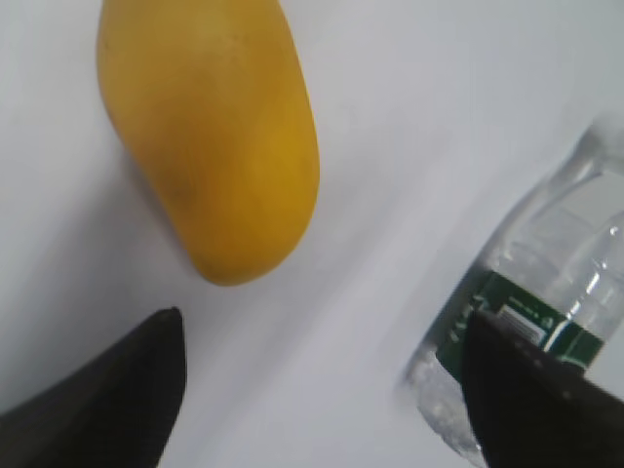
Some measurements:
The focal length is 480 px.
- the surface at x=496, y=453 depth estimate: 10.1 centimeters.
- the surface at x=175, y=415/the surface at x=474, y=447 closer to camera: The surface at x=175, y=415.
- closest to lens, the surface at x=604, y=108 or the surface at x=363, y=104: The surface at x=363, y=104.
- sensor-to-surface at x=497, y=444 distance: 10.1 centimeters.
